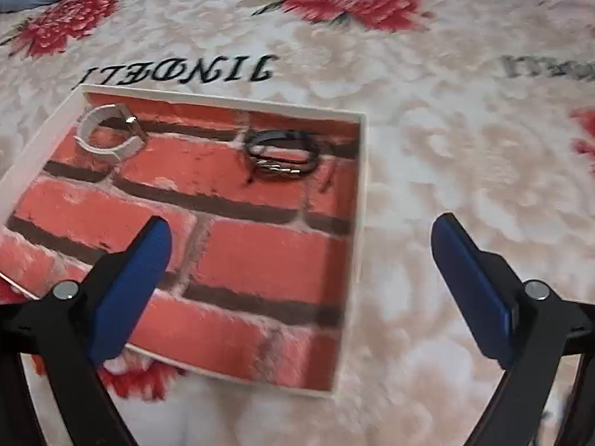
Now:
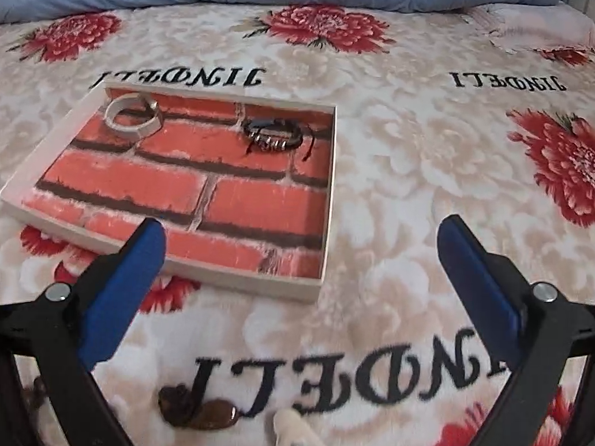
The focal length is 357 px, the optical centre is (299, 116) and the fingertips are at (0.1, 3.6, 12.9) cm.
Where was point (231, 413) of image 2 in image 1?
out of view
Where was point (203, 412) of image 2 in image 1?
out of view
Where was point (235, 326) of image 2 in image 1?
[228, 423]
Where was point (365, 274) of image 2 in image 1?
[394, 362]
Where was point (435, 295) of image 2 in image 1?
[477, 386]
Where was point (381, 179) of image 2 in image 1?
[422, 219]
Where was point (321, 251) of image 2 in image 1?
[339, 330]
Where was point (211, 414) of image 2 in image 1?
out of view
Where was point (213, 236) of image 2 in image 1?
[203, 305]
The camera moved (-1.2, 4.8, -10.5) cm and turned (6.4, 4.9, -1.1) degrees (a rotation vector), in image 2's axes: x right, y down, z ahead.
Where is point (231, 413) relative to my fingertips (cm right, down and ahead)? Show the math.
In image 1: out of view, so can't triangulate
Estimated depth ≈ 17.2 cm
Right of the camera ≈ -4.5 cm
Down from the camera ≈ 19.7 cm
From the fingertips = (right, down, depth) - fingertips = (-4.5, 19.7, 17.2) - (0.1, 3.6, 12.9) = (-4.6, 16.1, 4.3) cm
If I closed now, would that point be between the fingertips? no
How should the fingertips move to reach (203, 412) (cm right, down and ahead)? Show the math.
In image 1: out of view, so can't triangulate
Estimated depth ≈ 16.7 cm
Right of the camera ≈ -6.3 cm
Down from the camera ≈ 19.5 cm
From the fingertips = (right, down, depth) - fingertips = (-6.3, 19.5, 16.7) - (0.1, 3.6, 12.9) = (-6.4, 15.9, 3.8) cm
If I closed now, would that point be between the fingertips? no
